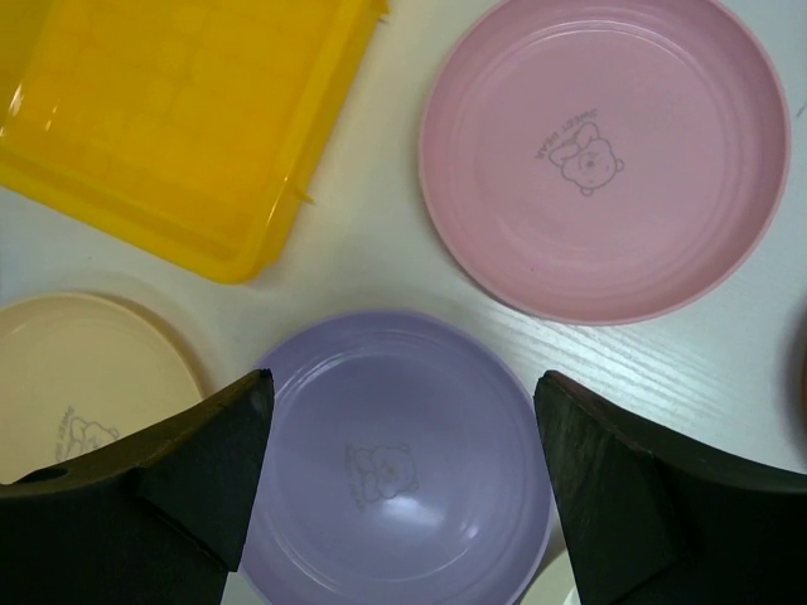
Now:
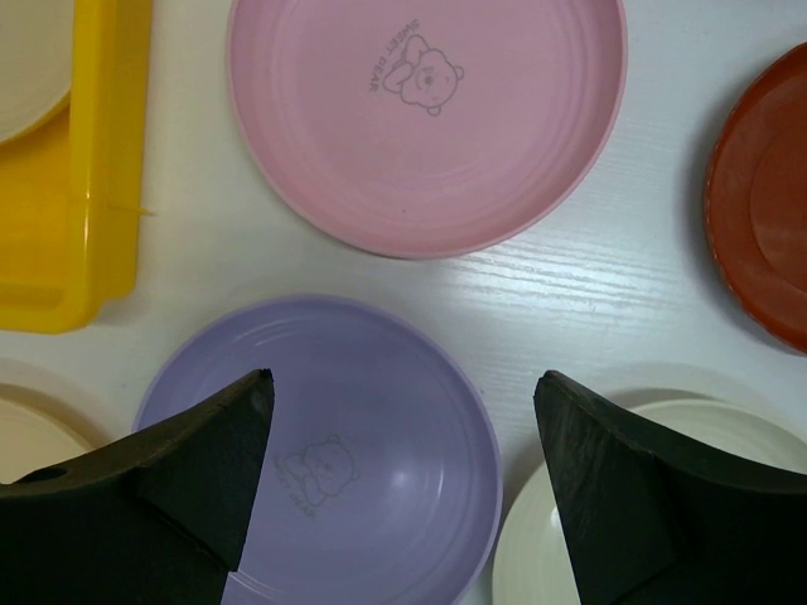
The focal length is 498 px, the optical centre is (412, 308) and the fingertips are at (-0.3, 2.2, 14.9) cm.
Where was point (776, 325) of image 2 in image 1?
out of view
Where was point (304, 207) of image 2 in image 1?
[450, 239]
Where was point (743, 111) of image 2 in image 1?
out of view
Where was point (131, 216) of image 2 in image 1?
[297, 200]
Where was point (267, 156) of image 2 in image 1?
[432, 187]
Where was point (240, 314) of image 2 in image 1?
[363, 314]
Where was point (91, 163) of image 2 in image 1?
[296, 153]
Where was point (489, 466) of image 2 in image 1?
[543, 503]
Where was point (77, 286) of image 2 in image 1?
[250, 250]
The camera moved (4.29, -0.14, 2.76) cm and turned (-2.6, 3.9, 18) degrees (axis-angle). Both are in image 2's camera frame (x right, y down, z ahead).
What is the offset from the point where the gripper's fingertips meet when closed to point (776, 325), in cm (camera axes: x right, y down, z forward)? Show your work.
Match in image 1: out of view, so can't triangulate
Depth by eye: about 26.3 cm
Right of the camera: about 19.5 cm
Down from the camera: about 0.9 cm
Offset = (right, down, depth) - fingertips = (19.5, 0.9, 26.3) - (-0.3, 2.2, 14.9) = (19.8, -1.3, 11.4) cm
Would the fingertips close on that exact spot? no
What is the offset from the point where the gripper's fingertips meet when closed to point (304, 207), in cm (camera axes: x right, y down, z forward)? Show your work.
Match in image 1: (450, 239)
Lens distortion: small
Without the rotation = (450, 239) rotated by (2.6, -3.9, -18) degrees = (390, 213)
Disparity in x = 390 - 304 = 86 px
Pixels from centre = 390 - 412 = -22 px
Depth = (focal length * move right - pixels from centre * move ahead) / disparity = (498 * 4.29 - (-22) * 2.76) / 86 = (2136.42 - (-60.72)) / 86 = 2197.14 / 86 = 25.5 cm
Right of the camera = (x - centre x) * depth / focal length = (304 - 412) * 25.5 / 498 = -5.5 cm
Down from the camera = (y - centre y) * depth / focal length = (207 - 308) * 25.5 / 498 = -5.2 cm
Offset = (right, down, depth) - fingertips = (-5.5, -5.2, 25.5) - (-0.3, 2.2, 14.9) = (-5.2, -7.4, 10.6) cm
Would the fingertips close on that exact spot? no
